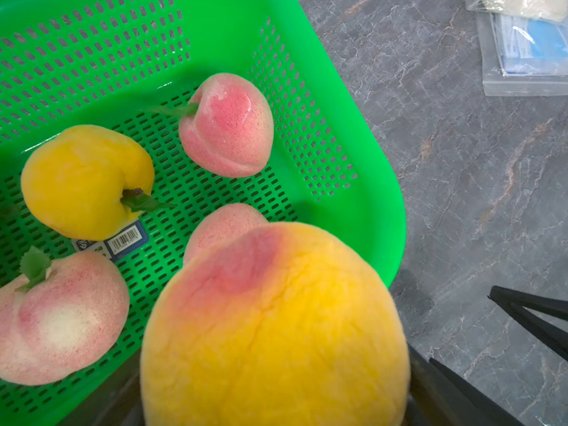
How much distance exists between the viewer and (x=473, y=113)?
317 mm

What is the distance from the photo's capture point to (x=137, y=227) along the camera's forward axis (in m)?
0.22

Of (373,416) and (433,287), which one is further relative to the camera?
(433,287)

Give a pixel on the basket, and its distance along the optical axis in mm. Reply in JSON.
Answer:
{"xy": [380, 221], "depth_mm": 177}

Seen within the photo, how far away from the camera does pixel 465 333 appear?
0.29m

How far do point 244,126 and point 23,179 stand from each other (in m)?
0.14

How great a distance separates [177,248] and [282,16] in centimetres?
19.0

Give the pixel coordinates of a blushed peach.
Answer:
[273, 335]

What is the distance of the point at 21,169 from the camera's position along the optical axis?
212 millimetres

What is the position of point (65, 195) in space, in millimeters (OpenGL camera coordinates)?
(-137, 10, -158)

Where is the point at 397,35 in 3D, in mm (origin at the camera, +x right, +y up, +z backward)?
(130, 192, -303)

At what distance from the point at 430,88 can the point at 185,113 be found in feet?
0.91

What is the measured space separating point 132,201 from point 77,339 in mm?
85

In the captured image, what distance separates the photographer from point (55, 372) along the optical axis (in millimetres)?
156

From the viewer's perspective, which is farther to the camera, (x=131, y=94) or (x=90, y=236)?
(x=131, y=94)

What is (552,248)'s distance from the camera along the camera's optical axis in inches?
12.75

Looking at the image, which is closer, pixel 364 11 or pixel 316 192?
pixel 316 192

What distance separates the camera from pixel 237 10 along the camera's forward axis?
19.6 centimetres

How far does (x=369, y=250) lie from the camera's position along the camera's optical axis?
18.0 cm
